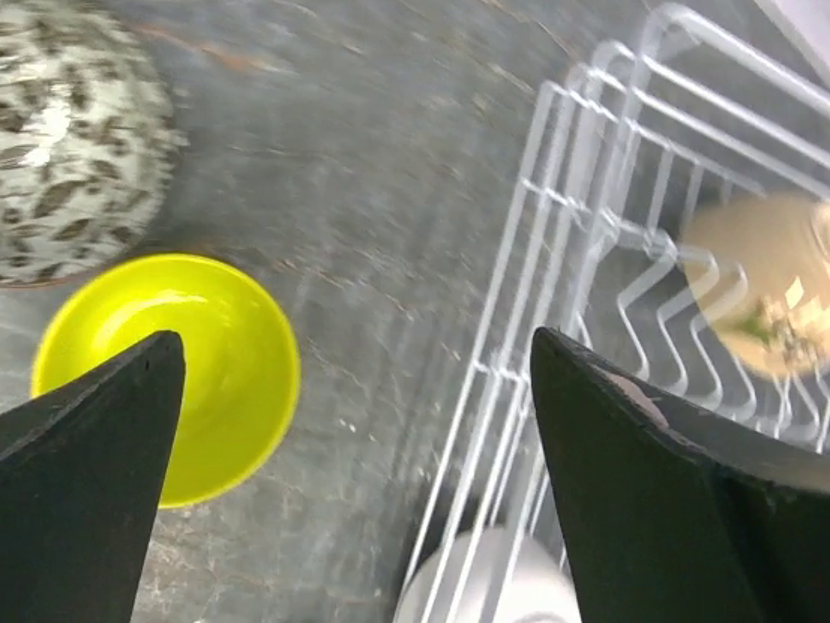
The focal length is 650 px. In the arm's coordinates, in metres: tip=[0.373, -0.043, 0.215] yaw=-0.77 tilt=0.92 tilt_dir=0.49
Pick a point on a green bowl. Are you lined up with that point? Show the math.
Green bowl: pixel (227, 377)
Where the gripper would land if lowered straight down: (218, 296)
Error right in the picture ~ 0.007 m
Error up in the picture ~ -0.043 m
Picture right, in the arm's axes = (cos(yaw), sin(yaw)) = (cos(-0.77), sin(-0.77)) = (0.718, -0.696)
Picture up, in the arm's axes = (-sin(yaw), cos(yaw)) = (0.696, 0.718)
Move = error right * picture right + error up * picture up = 0.007 * (0.718, -0.696) + (-0.043) * (0.696, 0.718) = (-0.025, -0.036) m
Target = tip + move = (0.373, -0.043) + (-0.025, -0.036) = (0.348, -0.079) m
Length of the move = sqrt((-0.025)**2 + (-0.036)**2) = 0.044 m
Lined up (within 0.02 m)? 0.044 >= 0.02, so no
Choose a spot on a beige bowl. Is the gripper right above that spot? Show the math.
Beige bowl: pixel (782, 285)
Where the gripper would land if lowered straight down: (218, 296)
Error right in the picture ~ 0.293 m
Error up in the picture ~ 0.001 m
Picture right, in the arm's axes = (cos(yaw), sin(yaw)) = (cos(-0.77), sin(-0.77)) = (0.718, -0.696)
Picture up, in the arm's axes = (-sin(yaw), cos(yaw)) = (0.696, 0.718)
Move = error right * picture right + error up * picture up = 0.293 * (0.718, -0.696) + 0.001 * (0.696, 0.718) = (0.211, -0.203) m
Target = tip + move = (0.373, -0.043) + (0.211, -0.203) = (0.584, -0.246) m
Length of the move = sqrt(0.211**2 + (-0.203)**2) = 0.293 m
Lined up (within 0.02 m)? 0.293 >= 0.02, so no
